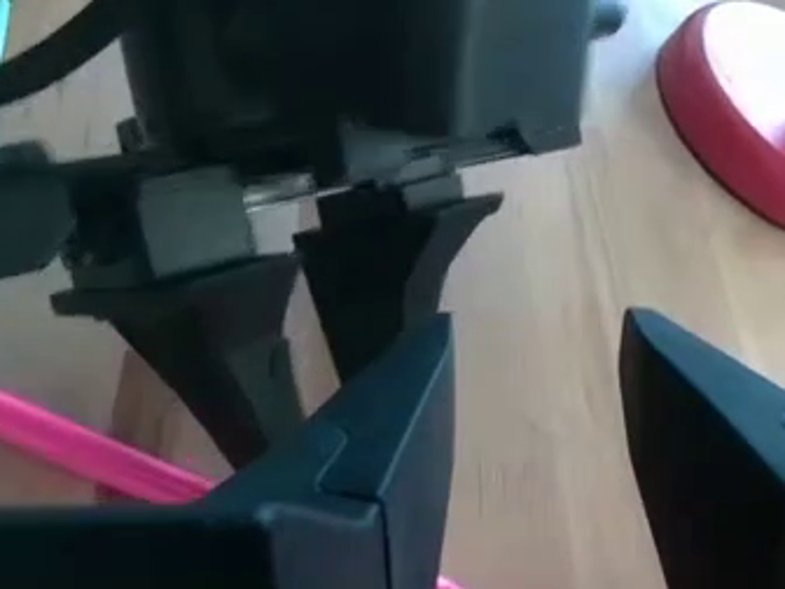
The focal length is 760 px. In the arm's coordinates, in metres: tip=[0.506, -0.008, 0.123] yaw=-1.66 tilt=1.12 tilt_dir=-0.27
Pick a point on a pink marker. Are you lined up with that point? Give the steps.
Pink marker: at (15, 421)
Where the gripper would land if it went straight down: (342, 580)
Offset right in the image ≈ -0.085 m
Offset up in the image ≈ 0.023 m
Image right, in the arm's axes = (cos(yaw), sin(yaw)) = (cos(-1.66), sin(-1.66)) = (-0.089, -0.996)
Image up, in the arm's axes = (-sin(yaw), cos(yaw)) = (0.996, -0.089)
Move = offset right × image right + offset up × image up = -0.085 × (-0.089, -0.996) + 0.023 × (0.996, -0.089) = (0.030, 0.083) m
Goal = tip + move = (0.506, -0.008) + (0.030, 0.083) = (0.536, 0.075) m
Distance to move = √(0.030² + 0.083²) = 0.088 m
Lined up (within 0.02 m)? 0.088 ≥ 0.02, so no
